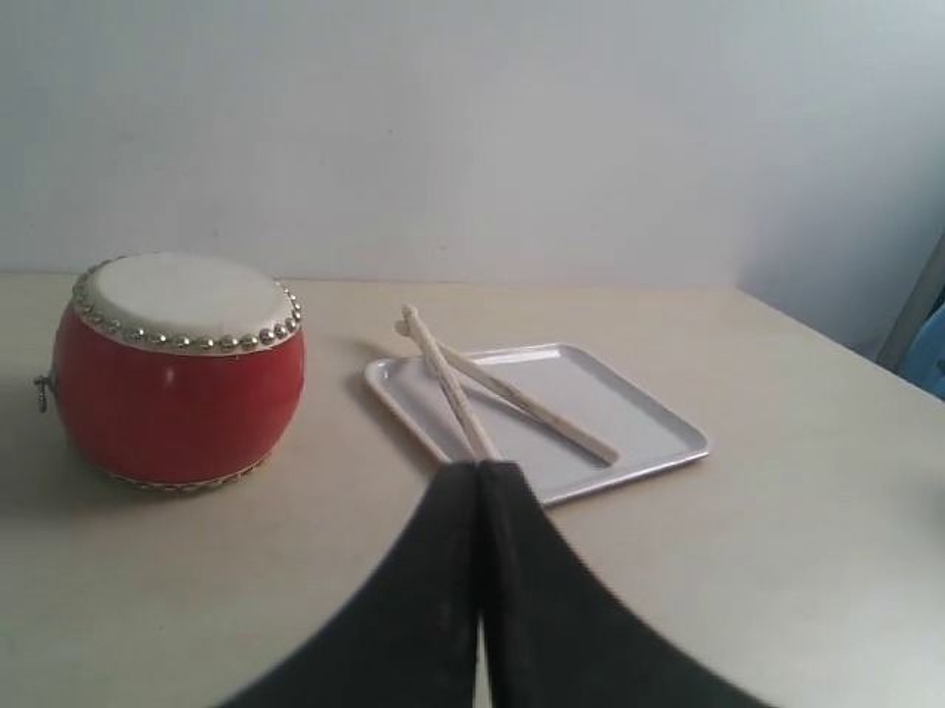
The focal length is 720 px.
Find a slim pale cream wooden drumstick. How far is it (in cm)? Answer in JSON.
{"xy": [480, 449], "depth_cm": 51.7}
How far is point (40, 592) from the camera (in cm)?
33.9
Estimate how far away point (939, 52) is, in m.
1.086
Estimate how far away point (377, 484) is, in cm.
47.0
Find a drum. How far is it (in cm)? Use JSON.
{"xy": [174, 379], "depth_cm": 37.7}
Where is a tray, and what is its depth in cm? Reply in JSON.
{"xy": [654, 441], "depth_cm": 61.1}
